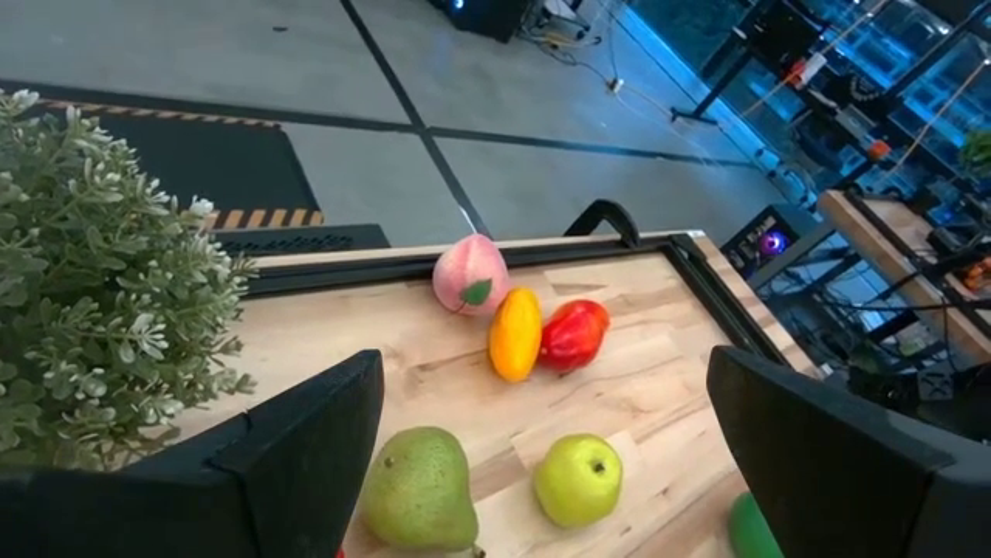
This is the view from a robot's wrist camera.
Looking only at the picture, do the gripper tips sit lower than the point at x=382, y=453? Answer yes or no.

no

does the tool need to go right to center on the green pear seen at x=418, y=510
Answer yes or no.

no

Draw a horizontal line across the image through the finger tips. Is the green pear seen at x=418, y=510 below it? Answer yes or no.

yes

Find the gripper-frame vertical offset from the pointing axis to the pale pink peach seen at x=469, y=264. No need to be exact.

10cm down

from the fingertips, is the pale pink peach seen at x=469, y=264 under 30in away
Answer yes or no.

yes

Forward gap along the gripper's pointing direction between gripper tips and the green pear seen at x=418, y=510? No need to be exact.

16cm

